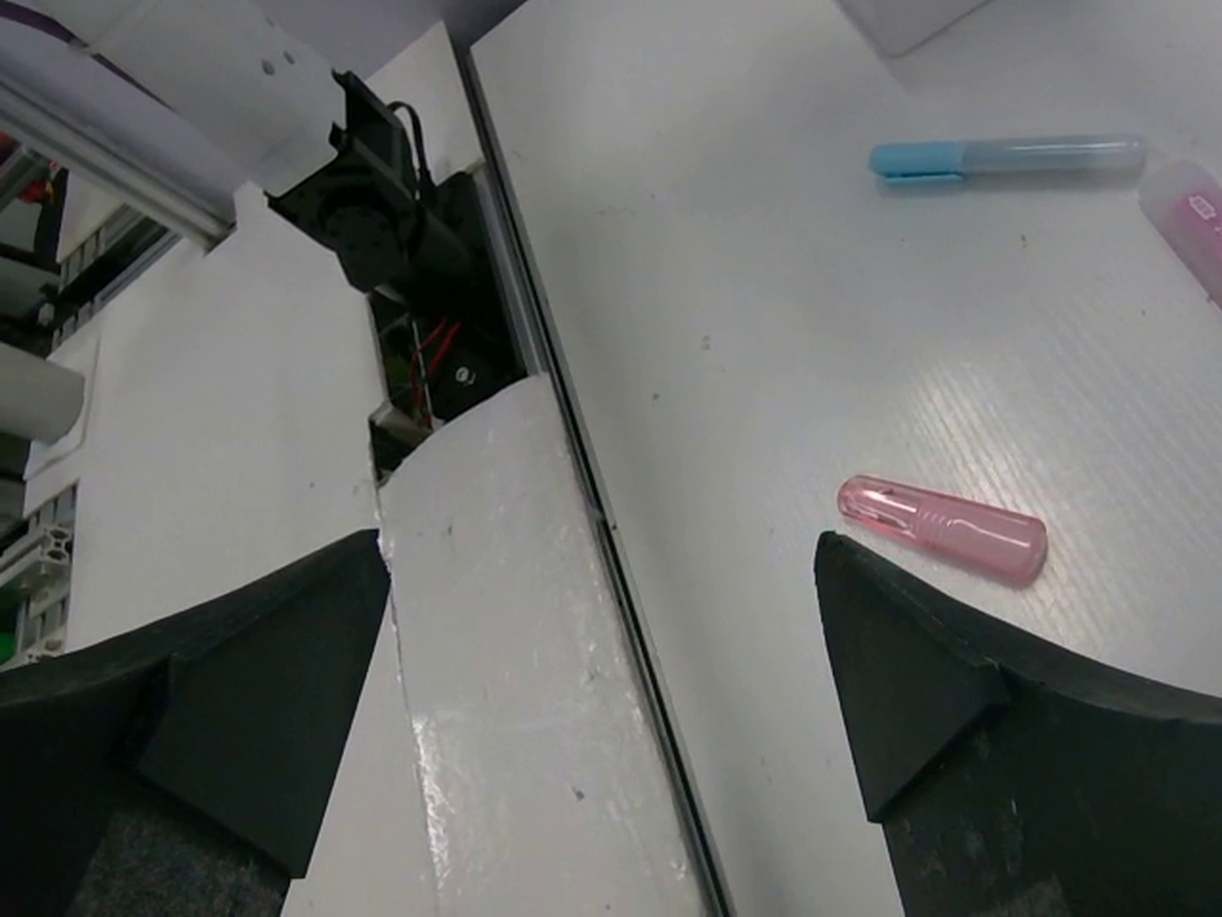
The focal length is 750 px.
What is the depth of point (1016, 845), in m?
0.072
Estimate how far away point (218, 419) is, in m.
0.628
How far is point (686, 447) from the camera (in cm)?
39.7
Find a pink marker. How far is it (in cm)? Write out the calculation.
Position in the image: (995, 543)
Endpoints: (840, 490), (1045, 558)
Size in pixels = sqrt((1045 - 840)^2 + (558 - 490)^2) = 216 px
Real size: about 8.7 cm
Distance from the camera = focal length * real size / size in pixels = 750 * 8.7 / 216 = 30.2 cm
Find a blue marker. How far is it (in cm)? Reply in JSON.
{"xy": [948, 161], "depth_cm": 35.9}
